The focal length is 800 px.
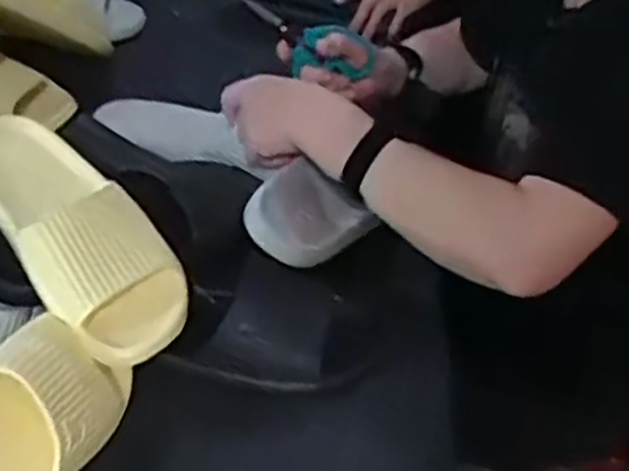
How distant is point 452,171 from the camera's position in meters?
0.671

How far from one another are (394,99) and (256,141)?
0.279 m

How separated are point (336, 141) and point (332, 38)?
19.9cm

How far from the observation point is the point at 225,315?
2.136 ft

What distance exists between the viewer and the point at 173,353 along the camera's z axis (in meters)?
0.645

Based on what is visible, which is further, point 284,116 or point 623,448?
point 623,448

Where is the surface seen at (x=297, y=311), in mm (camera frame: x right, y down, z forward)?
(-14, 65, 678)

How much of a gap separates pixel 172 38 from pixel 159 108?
27.0 centimetres

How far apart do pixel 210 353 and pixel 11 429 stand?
165 mm

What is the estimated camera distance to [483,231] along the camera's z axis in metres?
0.664

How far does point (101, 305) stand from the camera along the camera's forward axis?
59.5 centimetres

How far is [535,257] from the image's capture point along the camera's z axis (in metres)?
0.656

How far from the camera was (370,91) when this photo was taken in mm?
931

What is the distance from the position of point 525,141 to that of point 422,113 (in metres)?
0.149

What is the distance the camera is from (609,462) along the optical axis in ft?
3.372

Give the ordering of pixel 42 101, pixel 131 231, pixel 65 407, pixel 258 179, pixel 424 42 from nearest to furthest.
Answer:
pixel 65 407 → pixel 131 231 → pixel 258 179 → pixel 42 101 → pixel 424 42

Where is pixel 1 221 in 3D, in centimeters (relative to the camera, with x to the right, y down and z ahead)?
(-25.2, -1.2, 64.4)

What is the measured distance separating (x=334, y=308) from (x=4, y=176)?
0.995ft

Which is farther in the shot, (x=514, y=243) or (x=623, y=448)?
(x=623, y=448)

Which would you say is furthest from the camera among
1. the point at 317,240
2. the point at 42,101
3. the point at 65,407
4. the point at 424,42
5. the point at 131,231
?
the point at 424,42

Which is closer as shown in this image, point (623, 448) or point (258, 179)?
point (258, 179)

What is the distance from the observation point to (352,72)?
35.88 inches

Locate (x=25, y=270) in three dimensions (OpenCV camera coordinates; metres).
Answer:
(-0.227, 0.028, 0.627)
